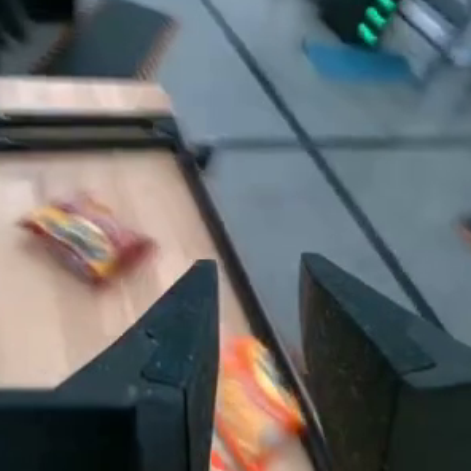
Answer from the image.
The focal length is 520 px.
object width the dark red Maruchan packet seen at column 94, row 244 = 140 millimetres.
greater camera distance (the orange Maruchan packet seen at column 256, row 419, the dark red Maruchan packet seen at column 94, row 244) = The dark red Maruchan packet.
